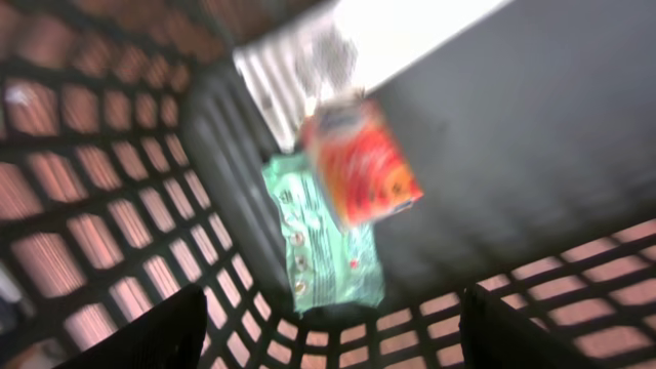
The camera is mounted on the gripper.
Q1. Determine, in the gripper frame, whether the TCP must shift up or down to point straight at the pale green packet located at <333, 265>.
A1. Down

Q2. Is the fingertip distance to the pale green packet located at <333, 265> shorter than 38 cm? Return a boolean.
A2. True

